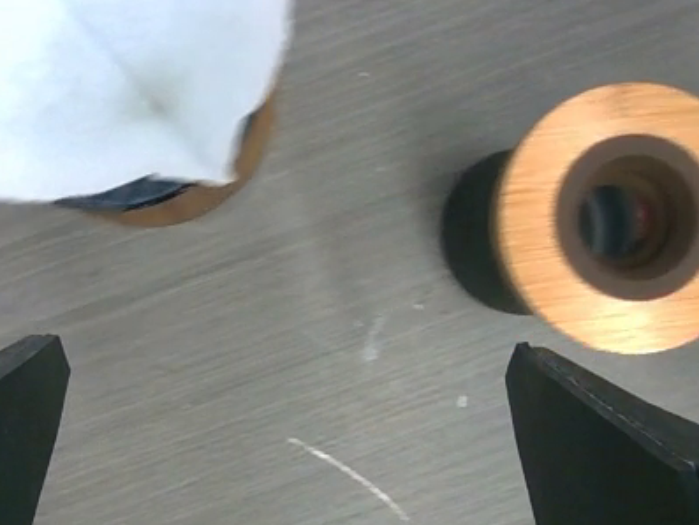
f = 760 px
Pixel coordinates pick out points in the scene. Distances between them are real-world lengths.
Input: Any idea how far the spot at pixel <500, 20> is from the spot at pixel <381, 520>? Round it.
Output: The straight-line distance between the spot at pixel <500, 20> and the spot at pixel <381, 520> is 29 centimetres.
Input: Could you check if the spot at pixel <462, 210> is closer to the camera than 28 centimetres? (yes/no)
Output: No
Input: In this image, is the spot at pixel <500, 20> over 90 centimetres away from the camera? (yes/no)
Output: No
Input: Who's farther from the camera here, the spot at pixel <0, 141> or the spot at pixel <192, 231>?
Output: Of the pair the spot at pixel <0, 141> and the spot at pixel <192, 231>, the one farther out is the spot at pixel <192, 231>.
